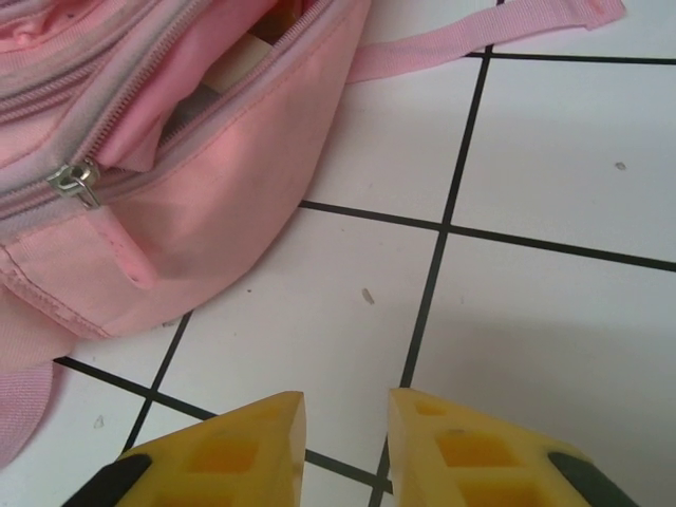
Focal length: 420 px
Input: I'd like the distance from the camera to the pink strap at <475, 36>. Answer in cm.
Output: approx. 21.5 cm
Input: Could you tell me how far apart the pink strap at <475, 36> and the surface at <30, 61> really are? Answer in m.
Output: approx. 0.196 m
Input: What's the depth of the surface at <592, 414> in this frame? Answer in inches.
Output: approx. 5.3 in
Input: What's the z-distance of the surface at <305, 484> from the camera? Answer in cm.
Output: approx. 14.6 cm
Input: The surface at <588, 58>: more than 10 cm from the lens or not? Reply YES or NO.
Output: YES
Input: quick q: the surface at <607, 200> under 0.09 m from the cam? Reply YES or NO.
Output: NO
